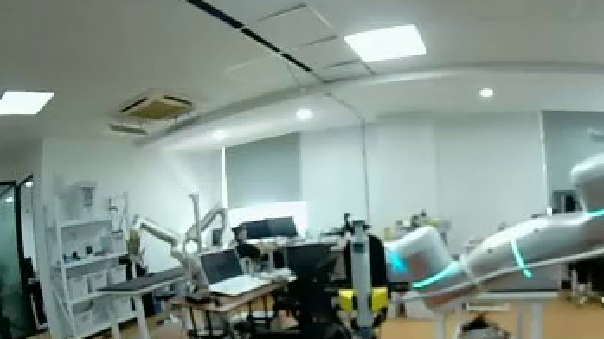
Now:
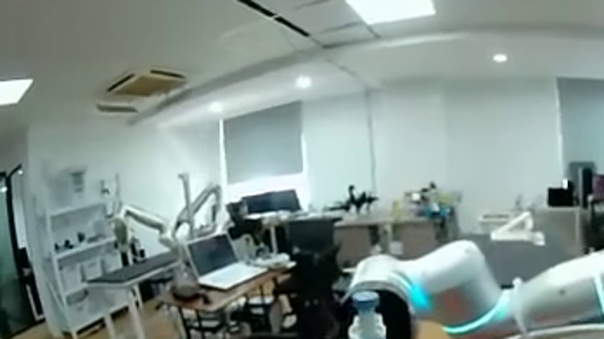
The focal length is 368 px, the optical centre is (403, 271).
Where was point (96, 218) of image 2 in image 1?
[102, 234]
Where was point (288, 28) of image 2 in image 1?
[292, 63]
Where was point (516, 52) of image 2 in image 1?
[501, 87]
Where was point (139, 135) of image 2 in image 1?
[146, 157]
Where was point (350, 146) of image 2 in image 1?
[346, 175]
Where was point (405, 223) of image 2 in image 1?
hidden
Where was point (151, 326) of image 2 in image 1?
[157, 336]
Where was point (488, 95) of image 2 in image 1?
[476, 129]
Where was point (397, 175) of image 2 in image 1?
[389, 204]
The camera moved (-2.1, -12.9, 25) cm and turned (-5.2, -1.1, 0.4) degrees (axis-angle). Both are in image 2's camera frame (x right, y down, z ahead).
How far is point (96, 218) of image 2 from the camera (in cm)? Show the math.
In image 1: (102, 234)
Lens distortion: too large to triangulate
Depth by eye ≈ 336.1 cm
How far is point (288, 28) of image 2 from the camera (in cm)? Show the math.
In image 1: (292, 63)
Lens distortion: too large to triangulate
Depth by eye ≈ 251.9 cm
